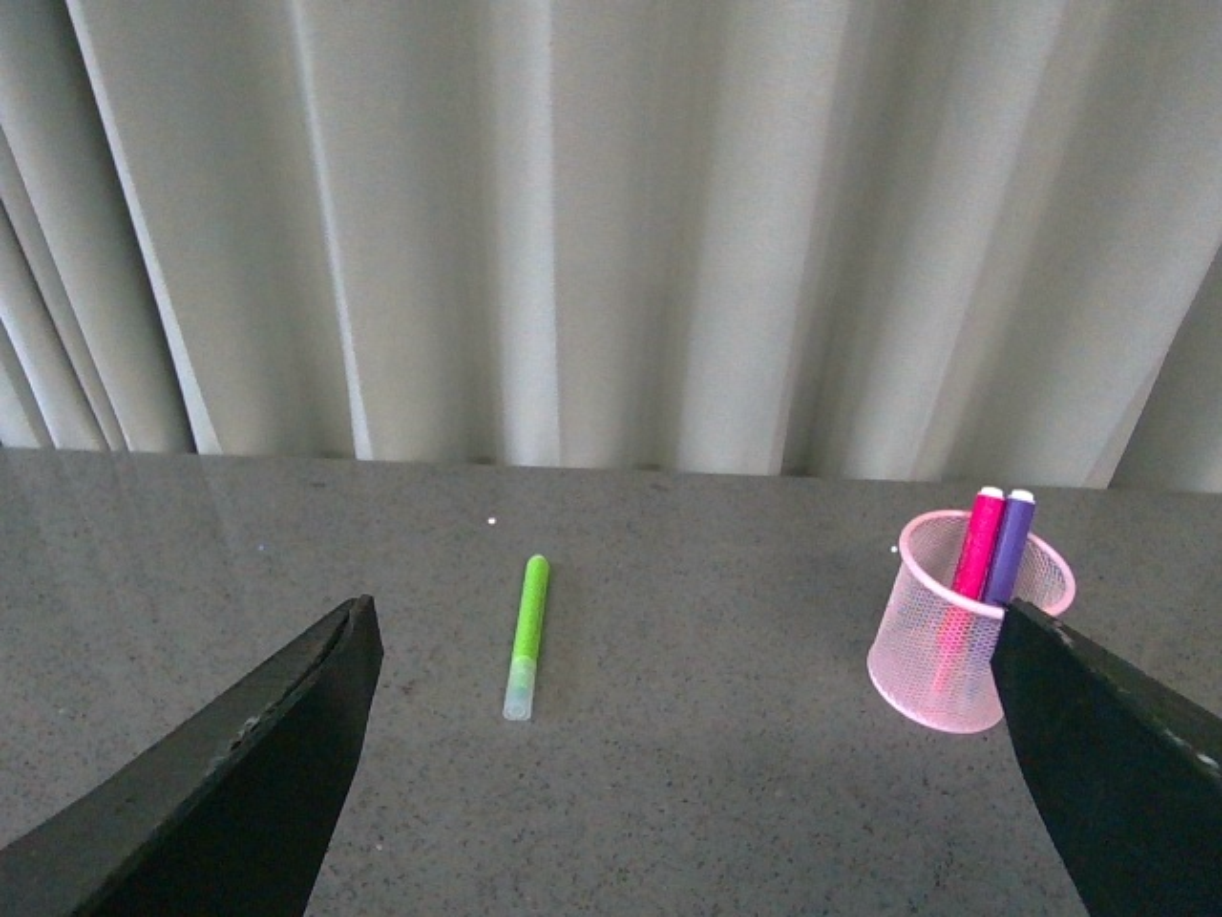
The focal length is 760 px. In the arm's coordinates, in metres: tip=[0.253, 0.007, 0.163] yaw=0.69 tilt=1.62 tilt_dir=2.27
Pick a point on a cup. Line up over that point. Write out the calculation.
Cup: at (949, 640)
Spot straight below the gripper: below the picture
Error right in the picture ≈ 0.177 m
Error up in the picture ≈ 0.235 m
Picture right, in the arm's axes = (cos(yaw), sin(yaw)) = (cos(0.69), sin(0.69)) = (0.771, 0.637)
Picture up, in the arm's axes = (-sin(yaw), cos(yaw)) = (-0.637, 0.771)
Move = error right * picture right + error up * picture up = 0.177 * (0.771, 0.637) + 0.235 * (-0.637, 0.771) = (-0.013, 0.294) m
New position = tip + move = (0.253, 0.007) + (-0.013, 0.294) = (0.240, 0.301) m
Length of the move = sqrt((-0.013)^2 + 0.294^2) = 0.294 m
Lined up before the move (within 0.02 m)? 0.294 >= 0.02, so no
